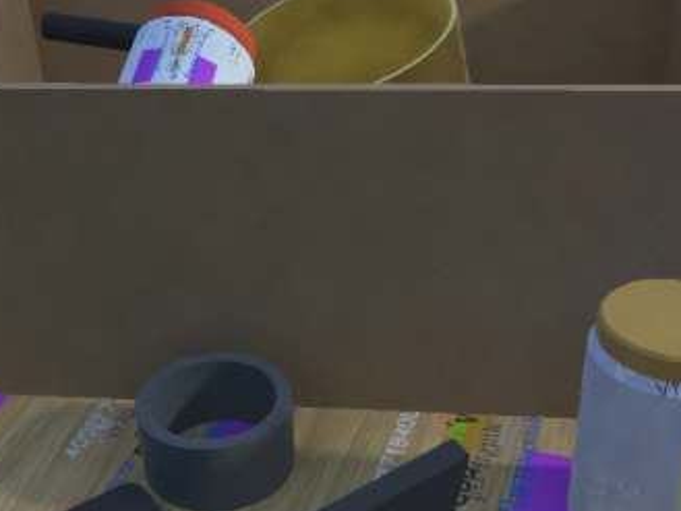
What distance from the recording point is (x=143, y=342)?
0.670 m

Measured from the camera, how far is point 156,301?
0.652 meters

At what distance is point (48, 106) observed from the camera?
592mm

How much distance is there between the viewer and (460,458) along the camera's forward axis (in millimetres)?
314

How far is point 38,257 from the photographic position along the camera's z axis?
64.4 cm

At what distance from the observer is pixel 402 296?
0.634m

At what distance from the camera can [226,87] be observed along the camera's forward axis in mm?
579

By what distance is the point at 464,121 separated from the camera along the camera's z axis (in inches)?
22.61

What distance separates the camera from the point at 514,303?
0.629 metres
